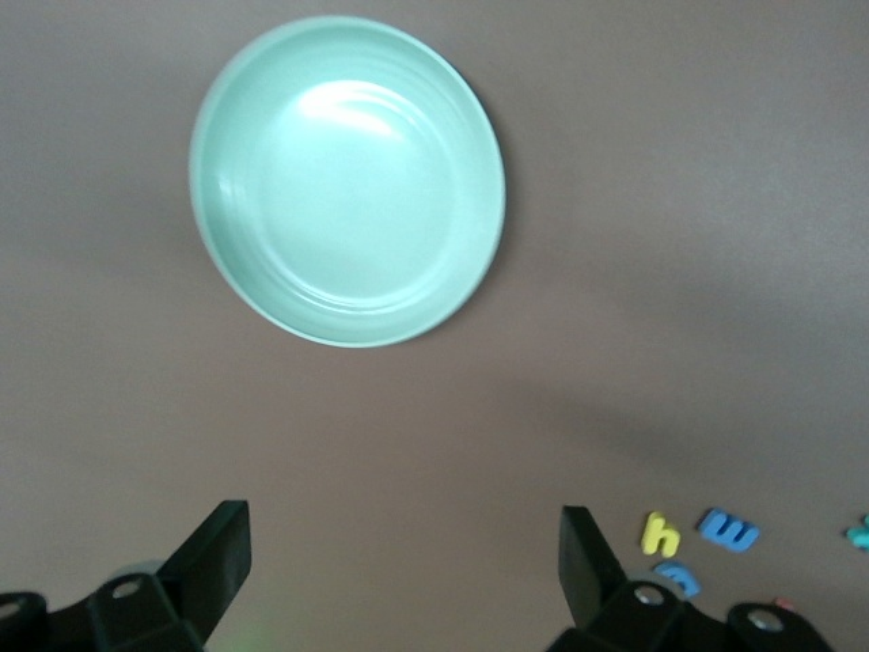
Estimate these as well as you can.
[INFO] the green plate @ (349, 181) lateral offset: left by 0.049 m
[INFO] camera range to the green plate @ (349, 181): 0.348 m
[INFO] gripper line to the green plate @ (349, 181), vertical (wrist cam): up by 0.145 m
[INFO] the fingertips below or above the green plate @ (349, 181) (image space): below
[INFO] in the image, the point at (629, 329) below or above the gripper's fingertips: above
